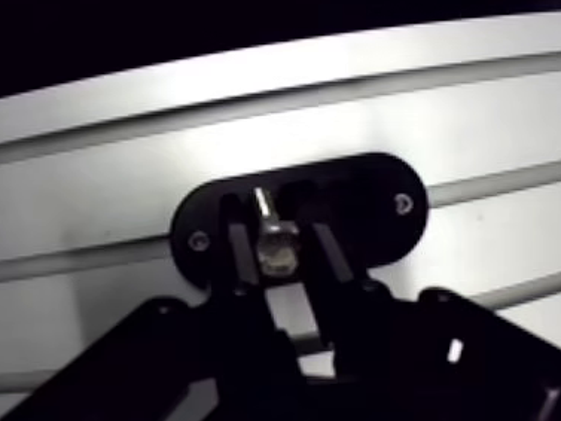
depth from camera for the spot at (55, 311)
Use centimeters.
22.1
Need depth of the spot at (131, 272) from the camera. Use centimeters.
22.5
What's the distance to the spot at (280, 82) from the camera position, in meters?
0.232
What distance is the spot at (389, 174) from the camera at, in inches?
8.8
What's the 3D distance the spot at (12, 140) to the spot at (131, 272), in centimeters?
7.7
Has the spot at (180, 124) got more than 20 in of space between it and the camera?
No
